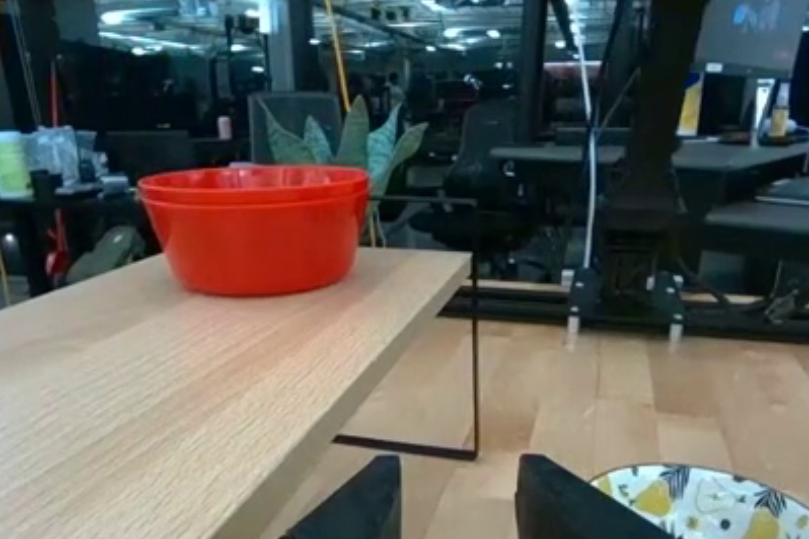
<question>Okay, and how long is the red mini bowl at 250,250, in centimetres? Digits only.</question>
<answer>10.2</answer>
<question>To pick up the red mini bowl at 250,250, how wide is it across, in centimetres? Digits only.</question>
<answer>4.5</answer>
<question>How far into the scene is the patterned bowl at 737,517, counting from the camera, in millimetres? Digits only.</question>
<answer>344</answer>
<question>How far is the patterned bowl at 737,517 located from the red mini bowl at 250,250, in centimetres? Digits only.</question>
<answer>28.6</answer>
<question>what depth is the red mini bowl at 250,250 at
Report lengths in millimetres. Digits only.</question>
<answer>322</answer>
